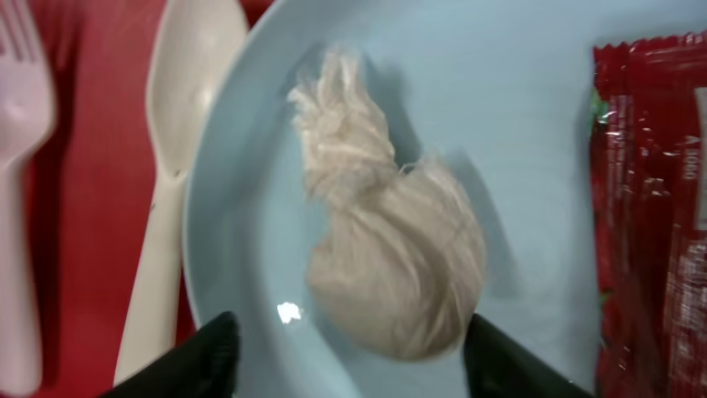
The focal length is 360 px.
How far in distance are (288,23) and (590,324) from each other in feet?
0.404

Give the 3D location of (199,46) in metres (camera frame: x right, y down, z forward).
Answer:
(-0.044, -0.043, 0.103)

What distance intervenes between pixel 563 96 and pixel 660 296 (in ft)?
0.193

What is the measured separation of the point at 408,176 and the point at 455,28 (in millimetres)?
41

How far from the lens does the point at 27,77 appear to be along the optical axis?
11.6cm

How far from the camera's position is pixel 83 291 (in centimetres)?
13.8

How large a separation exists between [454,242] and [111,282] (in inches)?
5.00

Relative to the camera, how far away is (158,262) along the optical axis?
4.75 inches

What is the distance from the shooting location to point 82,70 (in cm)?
11.9

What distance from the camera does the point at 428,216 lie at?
9.3 cm

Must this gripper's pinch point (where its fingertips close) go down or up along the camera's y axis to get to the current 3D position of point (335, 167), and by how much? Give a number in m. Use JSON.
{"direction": "up", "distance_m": 0.043}

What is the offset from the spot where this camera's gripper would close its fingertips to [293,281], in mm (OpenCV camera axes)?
(-18, -7, 23)

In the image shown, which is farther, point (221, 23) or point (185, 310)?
point (185, 310)

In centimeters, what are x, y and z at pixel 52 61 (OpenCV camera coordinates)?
(-10.0, -4.6, 11.9)

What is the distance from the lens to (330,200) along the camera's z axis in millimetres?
97

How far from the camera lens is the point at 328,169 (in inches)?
3.87

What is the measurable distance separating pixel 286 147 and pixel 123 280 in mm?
85

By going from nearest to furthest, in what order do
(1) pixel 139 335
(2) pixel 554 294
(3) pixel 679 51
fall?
(3) pixel 679 51 < (2) pixel 554 294 < (1) pixel 139 335

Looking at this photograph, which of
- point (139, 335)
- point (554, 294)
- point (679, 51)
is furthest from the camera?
point (139, 335)

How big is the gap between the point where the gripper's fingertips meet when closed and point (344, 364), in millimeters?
35

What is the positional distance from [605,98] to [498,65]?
0.029m

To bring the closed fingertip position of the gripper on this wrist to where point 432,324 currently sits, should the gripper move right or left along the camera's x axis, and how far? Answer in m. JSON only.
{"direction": "right", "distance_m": 0.021}

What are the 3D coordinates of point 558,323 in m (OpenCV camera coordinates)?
(0.064, 0.039, 0.110)

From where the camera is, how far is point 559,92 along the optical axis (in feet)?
0.315

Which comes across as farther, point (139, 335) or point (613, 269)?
point (139, 335)

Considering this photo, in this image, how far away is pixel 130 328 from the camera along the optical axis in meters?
0.131

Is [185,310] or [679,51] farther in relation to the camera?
[185,310]
